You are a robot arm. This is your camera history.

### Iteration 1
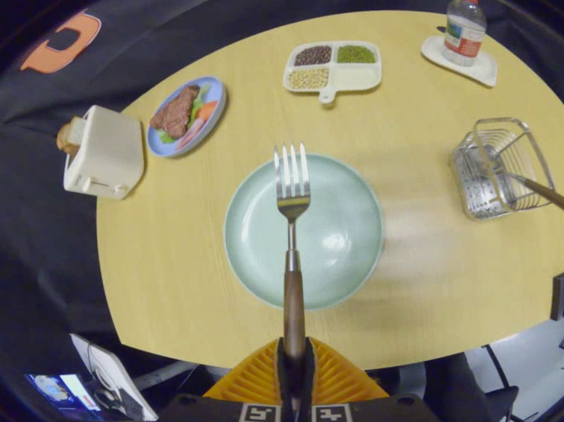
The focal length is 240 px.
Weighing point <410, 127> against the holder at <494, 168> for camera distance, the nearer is the holder at <494, 168>.

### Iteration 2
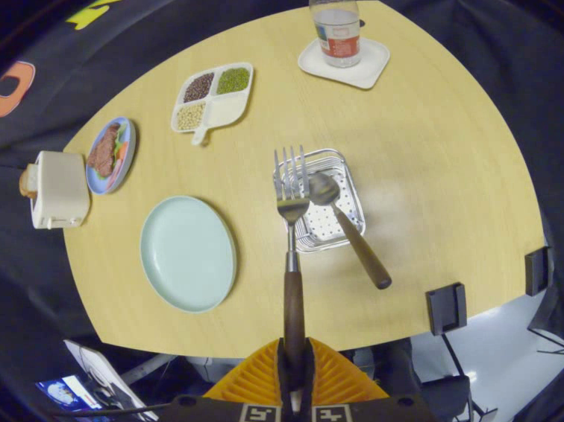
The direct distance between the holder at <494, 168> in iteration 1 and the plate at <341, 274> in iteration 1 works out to 21.9 cm.
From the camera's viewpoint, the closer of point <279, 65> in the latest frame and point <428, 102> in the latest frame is point <428, 102> in the latest frame.
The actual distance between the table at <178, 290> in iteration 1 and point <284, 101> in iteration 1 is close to 40.5 cm.
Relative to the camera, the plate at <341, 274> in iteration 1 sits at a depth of 26.7 cm.
